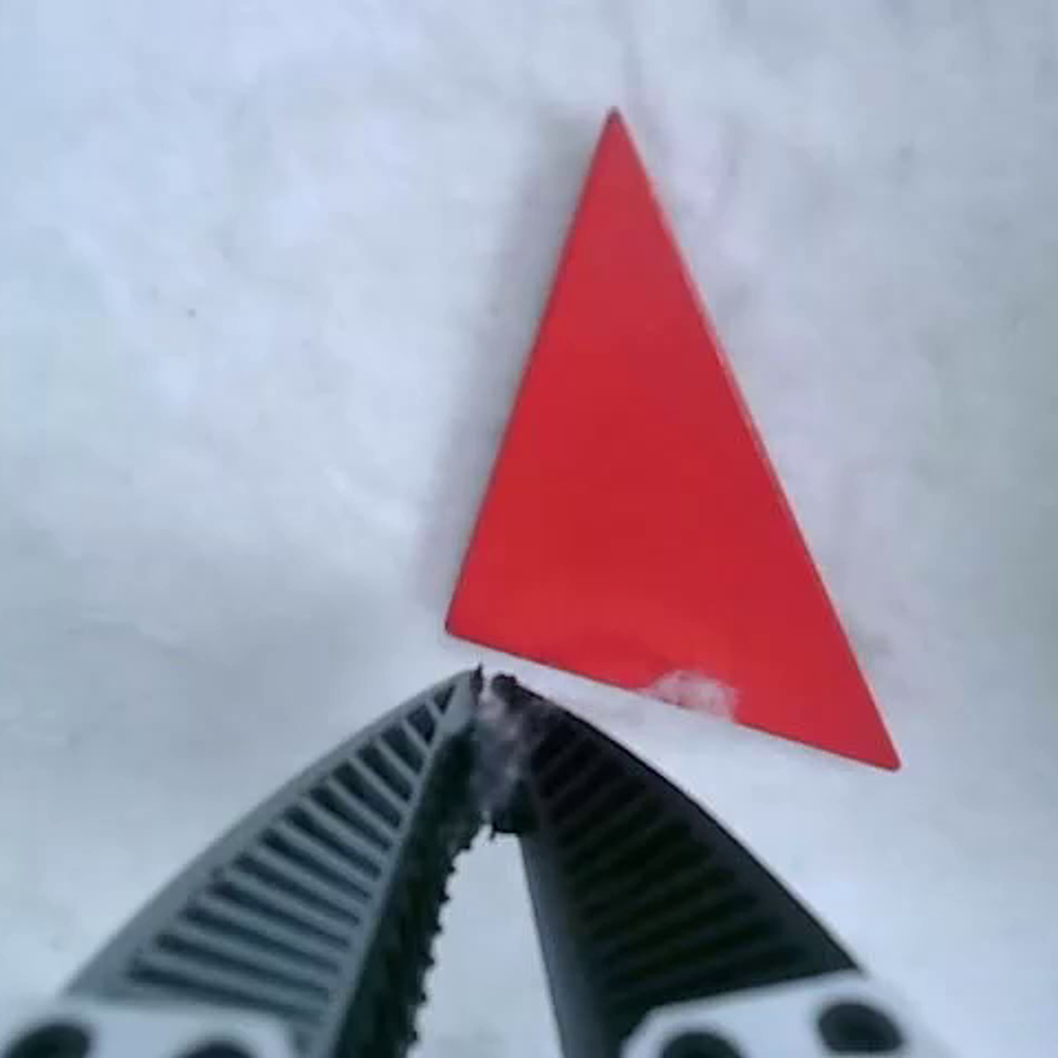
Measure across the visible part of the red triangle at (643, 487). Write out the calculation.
Actual span ≈ 4.4 cm
Opposite edges: (461, 567), (758, 438)
Apparent span = sqrt((758 - 461)^2 + (567 - 438)^2) = 324 px
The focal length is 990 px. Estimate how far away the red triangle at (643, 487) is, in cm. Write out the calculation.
Depth = focal length * actual span / apparent span = 990 * 4.4 / 324 = 13.4 cm
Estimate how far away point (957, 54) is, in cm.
11.5
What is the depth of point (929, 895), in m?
0.16
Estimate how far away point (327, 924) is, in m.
0.09
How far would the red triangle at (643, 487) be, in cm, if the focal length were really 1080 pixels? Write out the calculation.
Depth = focal length * actual span / apparent span = 1080 * 4.4 / 324 = 14.7 cm
